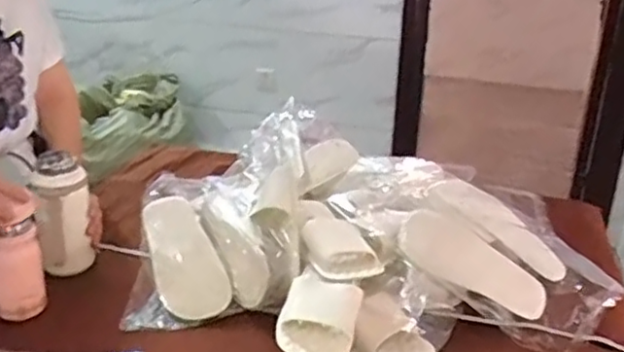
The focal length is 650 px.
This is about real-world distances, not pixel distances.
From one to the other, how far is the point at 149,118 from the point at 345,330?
191.2 centimetres

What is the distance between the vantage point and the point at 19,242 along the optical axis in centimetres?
87.9

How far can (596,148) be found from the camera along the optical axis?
257.4 cm

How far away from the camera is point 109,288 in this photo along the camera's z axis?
0.97m

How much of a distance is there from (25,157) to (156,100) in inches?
59.50

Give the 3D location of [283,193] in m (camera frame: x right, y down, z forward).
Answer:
(-0.043, 0.026, 0.981)

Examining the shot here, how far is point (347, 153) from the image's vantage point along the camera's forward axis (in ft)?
3.84

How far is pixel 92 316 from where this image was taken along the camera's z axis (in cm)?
92.6

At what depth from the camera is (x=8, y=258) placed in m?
0.88

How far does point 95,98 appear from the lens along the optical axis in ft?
8.40

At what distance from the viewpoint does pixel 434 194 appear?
103.6 centimetres

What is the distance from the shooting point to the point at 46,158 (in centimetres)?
97.0

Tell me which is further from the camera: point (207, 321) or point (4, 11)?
point (4, 11)

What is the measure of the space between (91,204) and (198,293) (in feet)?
0.76

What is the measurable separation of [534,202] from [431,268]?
27.6 centimetres

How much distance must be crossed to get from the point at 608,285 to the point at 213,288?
1.835ft

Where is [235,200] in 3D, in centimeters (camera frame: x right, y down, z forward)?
(-12.5, 4.1, 106.7)

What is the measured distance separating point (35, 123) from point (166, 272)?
1.201 ft

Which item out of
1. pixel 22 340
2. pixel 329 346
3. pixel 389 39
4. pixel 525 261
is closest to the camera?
pixel 329 346

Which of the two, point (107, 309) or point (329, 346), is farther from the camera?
point (107, 309)

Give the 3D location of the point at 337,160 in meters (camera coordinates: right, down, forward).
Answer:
(0.046, -0.027, 1.163)

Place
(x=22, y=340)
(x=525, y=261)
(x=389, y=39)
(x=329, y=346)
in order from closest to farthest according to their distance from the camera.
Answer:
1. (x=329, y=346)
2. (x=22, y=340)
3. (x=525, y=261)
4. (x=389, y=39)

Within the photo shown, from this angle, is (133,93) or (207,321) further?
(133,93)
